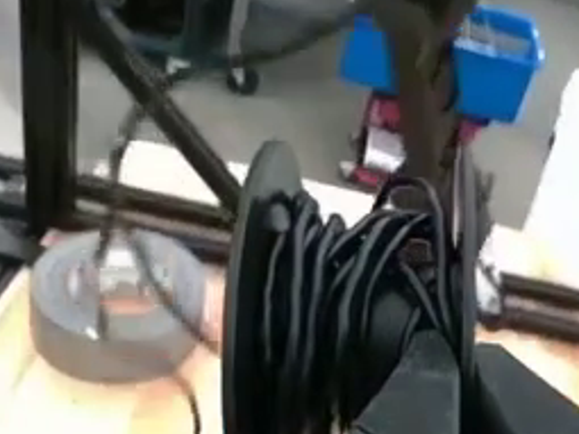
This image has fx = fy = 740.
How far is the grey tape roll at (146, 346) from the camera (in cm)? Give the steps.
Physical size ≈ 12.5 cm
Edges: (32, 307), (203, 307)
Apparent size = 203 - 32 = 171 px
Depth = focal length * physical size / apparent size = 740 * 12.5 / 171 = 54.1 cm
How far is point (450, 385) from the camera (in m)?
0.088
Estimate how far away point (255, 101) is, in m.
2.577
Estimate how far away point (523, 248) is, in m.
0.868
